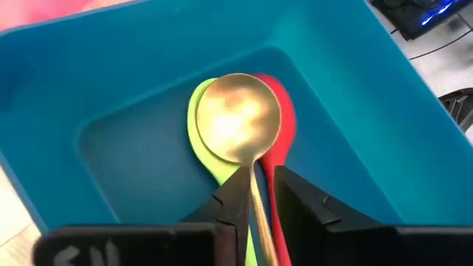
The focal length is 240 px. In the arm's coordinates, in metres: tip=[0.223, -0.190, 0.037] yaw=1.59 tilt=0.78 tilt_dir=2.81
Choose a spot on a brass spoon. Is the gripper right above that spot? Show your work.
Brass spoon: at (239, 108)
Spot straight below the gripper: (235, 186)
Offset right in the picture ≈ -0.006 m
Offset up in the picture ≈ 0.038 m
Picture right, in the arm's axes = (cos(yaw), sin(yaw)) = (cos(1.59), sin(1.59)) = (-0.019, 1.000)
Picture up, in the arm's axes = (-sin(yaw), cos(yaw)) = (-1.000, -0.019)
Move = offset right × picture right + offset up × picture up = -0.006 × (-0.019, 1.000) + 0.038 × (-1.000, -0.019) = (-0.038, -0.007) m
New position = tip + move = (0.223, -0.190) + (-0.038, -0.007) = (0.185, -0.197) m
Distance to move = √((-0.038)² + (-0.007)²) = 0.039 m
Lined up (within 0.02 m)? 0.039 ≥ 0.02, so no
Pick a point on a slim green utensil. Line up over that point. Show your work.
Slim green utensil: at (220, 168)
Spot straight below the gripper: (235, 186)
Offset right in the picture ≈ -0.012 m
Offset up in the picture ≈ 0.007 m
Picture right, in the arm's axes = (cos(yaw), sin(yaw)) = (cos(1.59), sin(1.59)) = (-0.019, 1.000)
Picture up, in the arm's axes = (-sin(yaw), cos(yaw)) = (-1.000, -0.019)
Move = offset right × picture right + offset up × picture up = -0.012 × (-0.019, 1.000) + 0.007 × (-1.000, -0.019) = (-0.007, -0.012) m
New position = tip + move = (0.223, -0.190) + (-0.007, -0.012) = (0.216, -0.202) m
Distance to move = √((-0.007)² + (-0.012)²) = 0.014 m
Lined up to begin with (within 0.02 m)? 0.014 < 0.02, so yes
